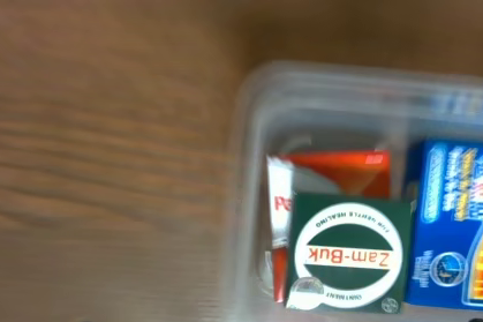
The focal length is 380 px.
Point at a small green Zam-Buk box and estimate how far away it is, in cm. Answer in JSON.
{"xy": [349, 231], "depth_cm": 20.5}
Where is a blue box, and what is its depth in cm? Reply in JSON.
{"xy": [462, 230], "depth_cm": 23.5}
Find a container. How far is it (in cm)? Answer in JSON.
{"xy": [314, 107], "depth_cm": 25.7}
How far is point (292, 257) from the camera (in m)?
0.209
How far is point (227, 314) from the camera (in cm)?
26.4
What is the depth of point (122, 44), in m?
0.250
